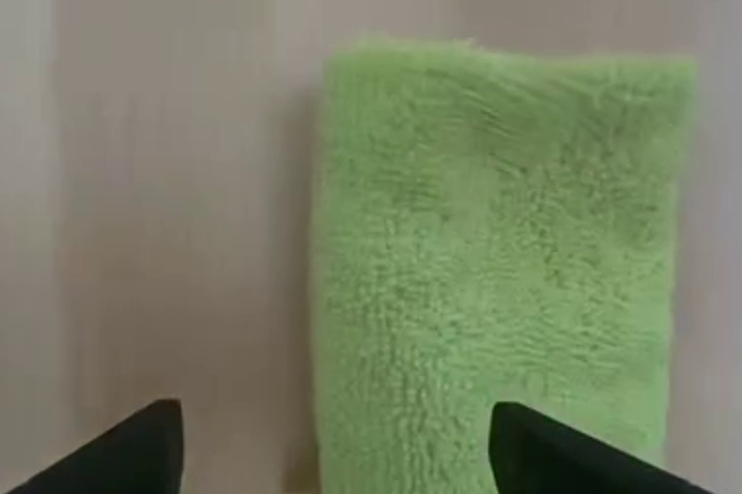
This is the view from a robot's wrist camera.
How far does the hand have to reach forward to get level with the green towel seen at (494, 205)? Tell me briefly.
Around 5.5 cm forward.

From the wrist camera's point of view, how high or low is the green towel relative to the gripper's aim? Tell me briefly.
A correction of 2.8 cm up.

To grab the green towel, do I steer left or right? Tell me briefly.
Confirmed: right.

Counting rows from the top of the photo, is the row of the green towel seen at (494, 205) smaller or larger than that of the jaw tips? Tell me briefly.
The row number is smaller for the green towel seen at (494, 205).

